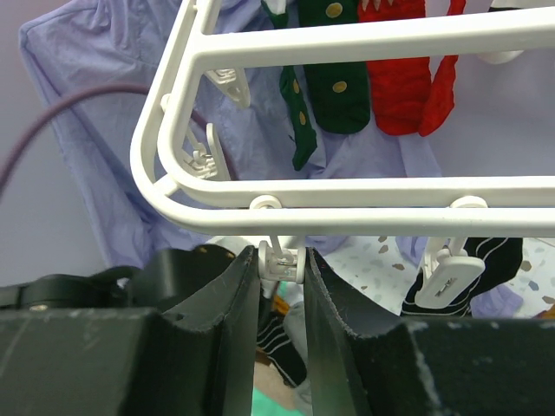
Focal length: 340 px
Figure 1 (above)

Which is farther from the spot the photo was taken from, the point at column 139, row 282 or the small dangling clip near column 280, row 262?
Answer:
The point at column 139, row 282.
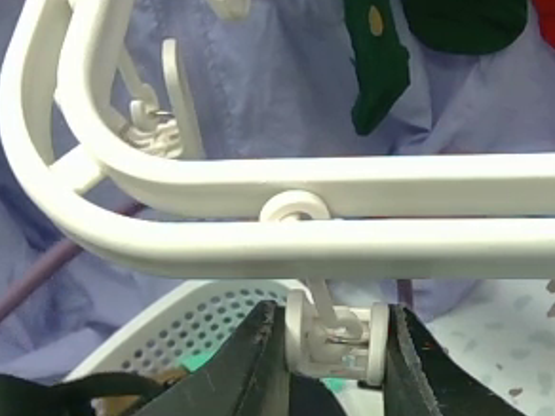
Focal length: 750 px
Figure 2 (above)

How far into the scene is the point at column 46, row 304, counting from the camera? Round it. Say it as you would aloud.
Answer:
Sixty-two centimetres.
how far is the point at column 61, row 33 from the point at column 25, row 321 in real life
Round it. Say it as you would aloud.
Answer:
Forty-nine centimetres.
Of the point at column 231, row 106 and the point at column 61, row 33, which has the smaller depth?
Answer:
The point at column 61, row 33.
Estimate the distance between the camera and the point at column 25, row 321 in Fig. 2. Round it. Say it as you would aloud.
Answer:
Sixty centimetres.
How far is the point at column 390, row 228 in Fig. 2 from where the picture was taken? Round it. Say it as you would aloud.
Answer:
Eleven centimetres.
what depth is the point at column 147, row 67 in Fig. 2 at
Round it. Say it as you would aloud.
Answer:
Fifty centimetres.
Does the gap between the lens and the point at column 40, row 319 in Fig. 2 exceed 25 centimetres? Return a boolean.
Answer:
True
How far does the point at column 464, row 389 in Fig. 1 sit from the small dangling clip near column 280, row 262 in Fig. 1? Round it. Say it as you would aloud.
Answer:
Eleven centimetres.
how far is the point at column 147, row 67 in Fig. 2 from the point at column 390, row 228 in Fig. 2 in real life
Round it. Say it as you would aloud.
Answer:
Forty-one centimetres.
